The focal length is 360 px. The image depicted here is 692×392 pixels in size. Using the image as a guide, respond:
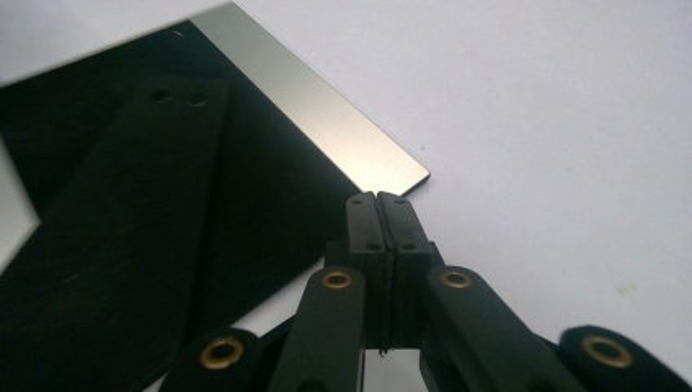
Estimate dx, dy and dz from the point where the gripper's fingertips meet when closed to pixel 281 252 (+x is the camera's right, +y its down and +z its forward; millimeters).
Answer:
(-29, 9, 1)

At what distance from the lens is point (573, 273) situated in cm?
13.1

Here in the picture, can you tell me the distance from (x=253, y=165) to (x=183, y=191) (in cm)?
3.1

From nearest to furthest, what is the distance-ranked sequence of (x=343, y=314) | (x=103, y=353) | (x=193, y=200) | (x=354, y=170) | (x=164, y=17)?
(x=343, y=314)
(x=103, y=353)
(x=193, y=200)
(x=354, y=170)
(x=164, y=17)

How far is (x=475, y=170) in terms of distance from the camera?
6.03 inches

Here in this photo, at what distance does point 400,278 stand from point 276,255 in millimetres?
50

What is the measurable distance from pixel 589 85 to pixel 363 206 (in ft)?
0.551

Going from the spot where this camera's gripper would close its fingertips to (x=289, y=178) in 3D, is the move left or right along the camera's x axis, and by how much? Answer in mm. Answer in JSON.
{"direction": "left", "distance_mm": 31}

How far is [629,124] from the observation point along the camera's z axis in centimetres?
17.3

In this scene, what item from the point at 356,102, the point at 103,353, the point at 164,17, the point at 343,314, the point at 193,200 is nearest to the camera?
the point at 343,314

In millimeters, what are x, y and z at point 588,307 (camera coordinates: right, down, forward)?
(87, 39, 125)

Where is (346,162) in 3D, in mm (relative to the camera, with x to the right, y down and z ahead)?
(1, -15, 151)

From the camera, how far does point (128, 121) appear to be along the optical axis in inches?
5.64

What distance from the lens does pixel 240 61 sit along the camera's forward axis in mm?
181

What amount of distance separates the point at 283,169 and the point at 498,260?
91 millimetres

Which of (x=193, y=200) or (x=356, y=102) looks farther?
(x=356, y=102)

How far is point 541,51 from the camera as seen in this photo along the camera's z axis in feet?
0.653

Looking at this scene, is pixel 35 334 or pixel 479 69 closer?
pixel 35 334

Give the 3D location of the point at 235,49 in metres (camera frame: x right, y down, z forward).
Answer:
(-0.057, -0.077, 0.186)

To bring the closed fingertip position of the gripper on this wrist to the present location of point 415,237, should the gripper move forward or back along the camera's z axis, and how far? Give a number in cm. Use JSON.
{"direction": "back", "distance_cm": 3.3}

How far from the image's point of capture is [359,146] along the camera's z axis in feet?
0.512

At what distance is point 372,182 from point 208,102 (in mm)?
85

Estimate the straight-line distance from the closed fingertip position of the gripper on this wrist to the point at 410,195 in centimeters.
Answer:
3.8

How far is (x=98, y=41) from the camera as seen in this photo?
18.4 centimetres

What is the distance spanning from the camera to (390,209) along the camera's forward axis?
0.091 m

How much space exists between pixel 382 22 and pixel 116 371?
0.665ft

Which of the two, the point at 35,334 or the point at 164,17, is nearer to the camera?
the point at 35,334
